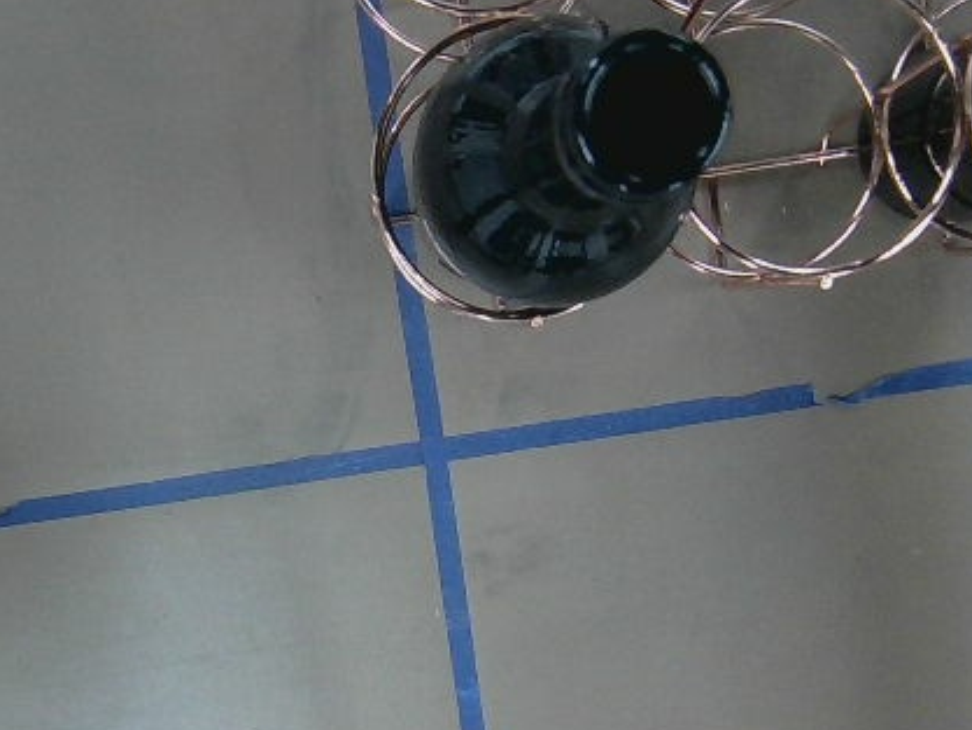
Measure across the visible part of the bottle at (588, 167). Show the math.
True size ≈ 6.8 cm
Edge pixels: (435, 91), (681, 214)
Size in pixels = √((681 − 435)² + (214 − 91)²) = 275 px
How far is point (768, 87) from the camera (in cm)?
41.6
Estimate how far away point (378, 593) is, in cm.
44.8
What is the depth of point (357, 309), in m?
0.43
